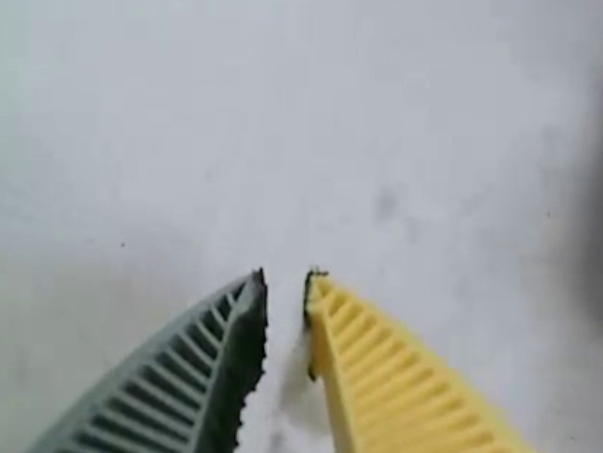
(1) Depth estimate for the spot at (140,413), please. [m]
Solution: Its depth is about 0.096 metres.
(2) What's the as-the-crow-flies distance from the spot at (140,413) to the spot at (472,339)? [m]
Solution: Roughly 0.130 metres.
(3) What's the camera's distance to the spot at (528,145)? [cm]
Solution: It's about 23.7 centimetres away.
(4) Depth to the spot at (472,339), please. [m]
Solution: Its depth is about 0.202 metres.
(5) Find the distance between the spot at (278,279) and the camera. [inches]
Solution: Estimated at 8.4 inches.
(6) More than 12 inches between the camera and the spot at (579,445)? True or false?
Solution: false
